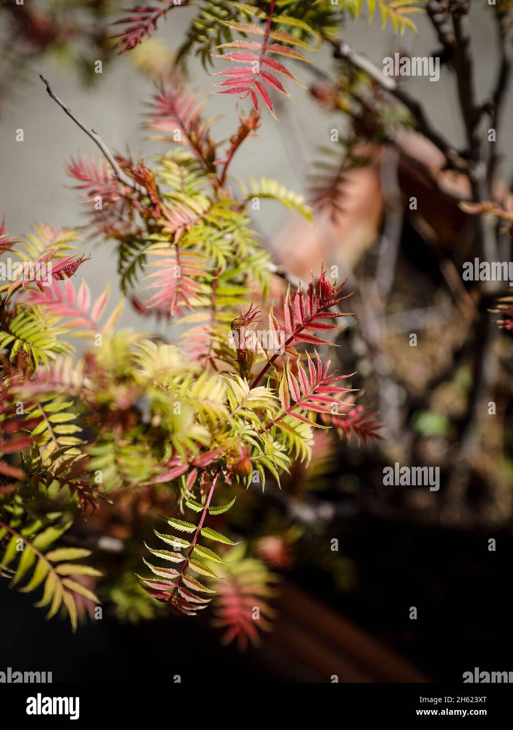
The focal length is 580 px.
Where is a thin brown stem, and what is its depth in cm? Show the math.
Position in the image: (97, 142)
Edge pixels: (39, 74), (141, 194)
Size in pixels = √((141 − 39)² + (194 − 74)²) = 157 px
True size ≈ 11.5 cm
Distance from the camera = focal length × true size / size in pixels = 580 × 11.5 / 157 = 42.5 cm
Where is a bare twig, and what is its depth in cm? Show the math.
Position in the image: (404, 99)
Edge pixels: (333, 41), (467, 168)
Size in pixels = √((467 − 333)² + (168 − 41)²) = 185 px
True size ≈ 17.7 cm
Distance from the camera = focal length × true size / size in pixels = 580 × 17.7 / 185 = 55.5 cm
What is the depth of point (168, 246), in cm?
43.2
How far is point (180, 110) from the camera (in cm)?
48.7
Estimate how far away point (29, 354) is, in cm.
43.0
